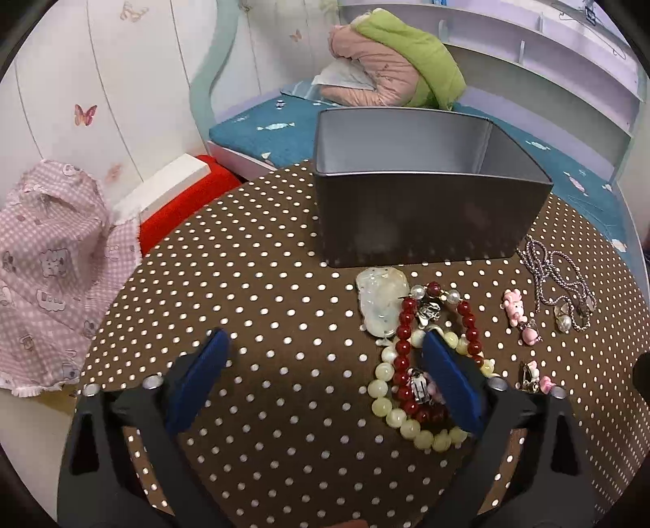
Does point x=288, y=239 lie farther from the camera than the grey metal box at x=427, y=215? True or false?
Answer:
true
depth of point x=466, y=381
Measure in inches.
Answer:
approx. 2.6 inches
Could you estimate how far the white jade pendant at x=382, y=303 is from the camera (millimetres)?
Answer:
approx. 133 millimetres
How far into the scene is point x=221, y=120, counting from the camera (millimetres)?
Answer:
approx. 1099 millimetres
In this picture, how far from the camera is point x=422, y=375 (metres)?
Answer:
approx. 0.106 metres
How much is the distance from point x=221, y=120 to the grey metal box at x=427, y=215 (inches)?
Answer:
approx. 53.7 inches
